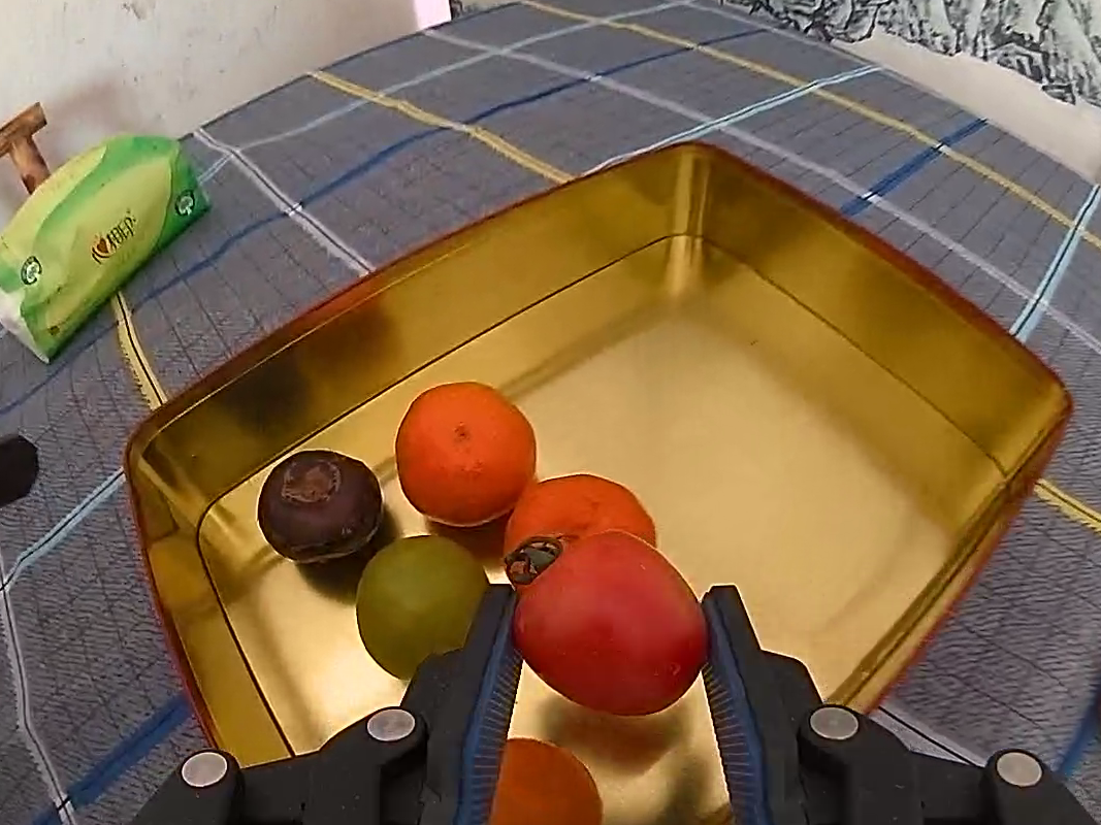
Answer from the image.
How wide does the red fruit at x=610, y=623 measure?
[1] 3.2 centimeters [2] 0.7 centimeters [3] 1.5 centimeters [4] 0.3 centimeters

[1]

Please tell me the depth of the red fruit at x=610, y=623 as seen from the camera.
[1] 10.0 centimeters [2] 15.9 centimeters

[1]

